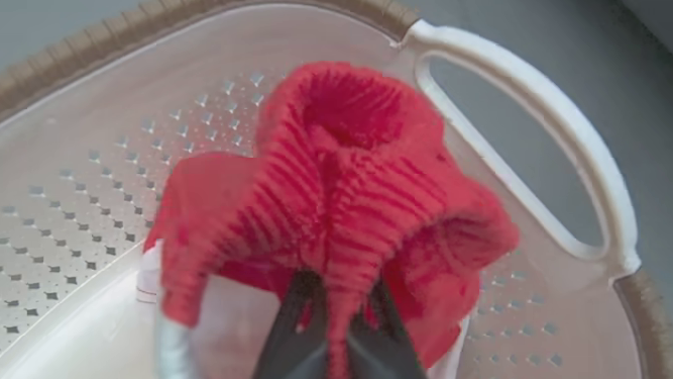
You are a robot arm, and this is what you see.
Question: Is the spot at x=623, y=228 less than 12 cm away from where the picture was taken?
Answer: no

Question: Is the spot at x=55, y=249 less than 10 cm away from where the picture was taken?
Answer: no

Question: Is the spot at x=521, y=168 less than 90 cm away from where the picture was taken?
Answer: yes

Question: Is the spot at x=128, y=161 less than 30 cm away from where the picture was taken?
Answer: yes

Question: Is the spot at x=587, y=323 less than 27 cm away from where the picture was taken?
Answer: yes

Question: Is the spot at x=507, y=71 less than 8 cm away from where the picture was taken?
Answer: no

